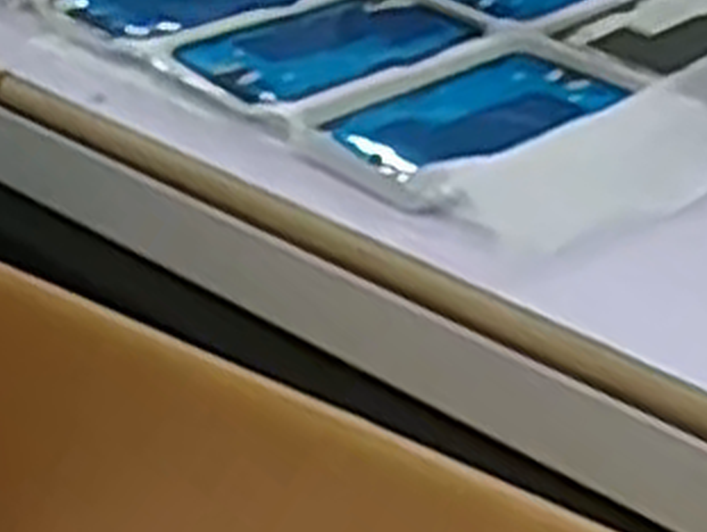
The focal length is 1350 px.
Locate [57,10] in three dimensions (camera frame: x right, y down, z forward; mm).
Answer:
(-155, -135, 707)

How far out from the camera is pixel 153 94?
63.0cm

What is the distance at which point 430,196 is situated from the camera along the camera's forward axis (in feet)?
1.83

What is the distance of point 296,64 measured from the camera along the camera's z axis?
2.165 feet

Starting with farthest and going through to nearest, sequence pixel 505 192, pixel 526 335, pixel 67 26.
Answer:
pixel 67 26 → pixel 505 192 → pixel 526 335

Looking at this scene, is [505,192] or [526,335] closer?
[526,335]

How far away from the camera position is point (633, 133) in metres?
0.60

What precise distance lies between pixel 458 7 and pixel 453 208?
231 millimetres

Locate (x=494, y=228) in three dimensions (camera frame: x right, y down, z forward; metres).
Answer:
(0.056, -0.015, 0.543)

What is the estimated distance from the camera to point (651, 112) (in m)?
0.62

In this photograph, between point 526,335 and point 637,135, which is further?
point 637,135

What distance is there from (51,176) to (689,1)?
1.270 ft

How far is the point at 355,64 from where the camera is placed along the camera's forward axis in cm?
66.7

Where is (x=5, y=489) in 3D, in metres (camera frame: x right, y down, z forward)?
(-0.161, 0.104, 0.616)

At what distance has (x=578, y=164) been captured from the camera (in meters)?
0.57

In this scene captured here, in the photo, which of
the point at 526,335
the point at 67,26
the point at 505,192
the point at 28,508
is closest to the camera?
the point at 526,335

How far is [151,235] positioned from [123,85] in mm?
84

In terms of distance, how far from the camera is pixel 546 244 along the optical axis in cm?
54.6

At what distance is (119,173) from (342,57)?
124 mm

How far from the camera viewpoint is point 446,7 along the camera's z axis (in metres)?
0.75

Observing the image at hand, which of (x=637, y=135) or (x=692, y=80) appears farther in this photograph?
(x=692, y=80)

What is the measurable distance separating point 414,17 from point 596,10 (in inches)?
4.47

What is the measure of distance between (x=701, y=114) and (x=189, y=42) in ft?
0.81
